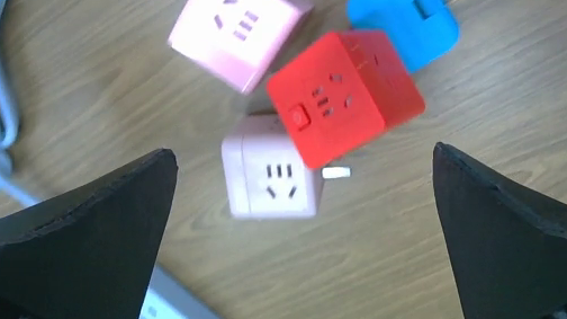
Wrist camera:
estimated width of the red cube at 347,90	81 mm.
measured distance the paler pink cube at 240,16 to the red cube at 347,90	74 mm.
